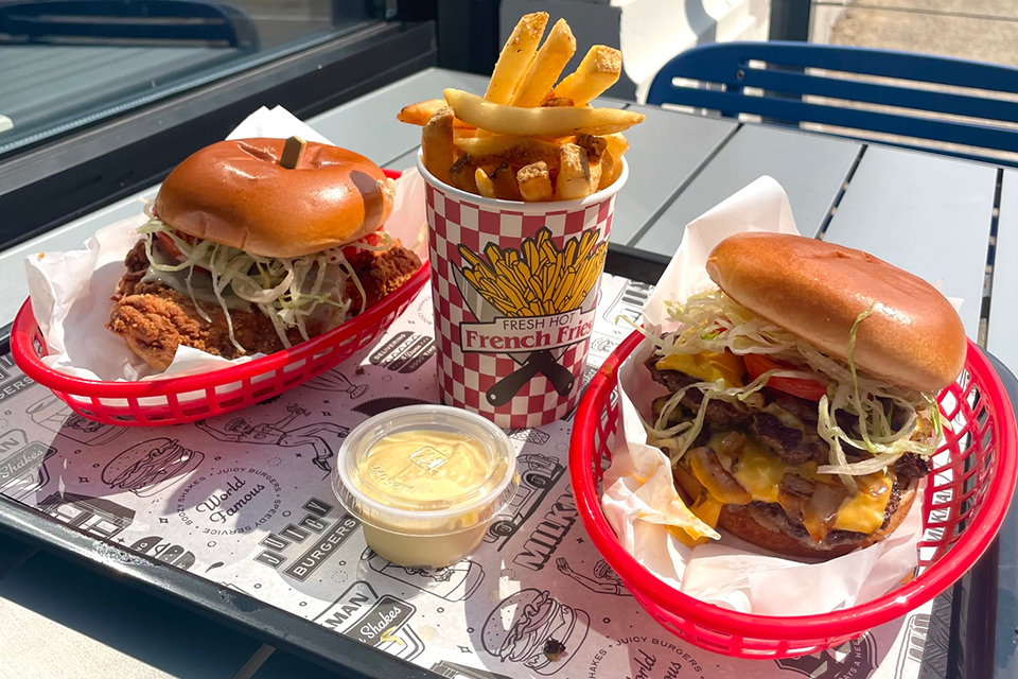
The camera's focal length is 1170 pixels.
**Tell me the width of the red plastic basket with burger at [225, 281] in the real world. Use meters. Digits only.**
0.128

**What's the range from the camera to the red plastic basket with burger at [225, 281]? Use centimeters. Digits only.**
60.8

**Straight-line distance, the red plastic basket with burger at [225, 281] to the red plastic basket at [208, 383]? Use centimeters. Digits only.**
7.0

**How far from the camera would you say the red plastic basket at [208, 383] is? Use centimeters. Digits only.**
56.0

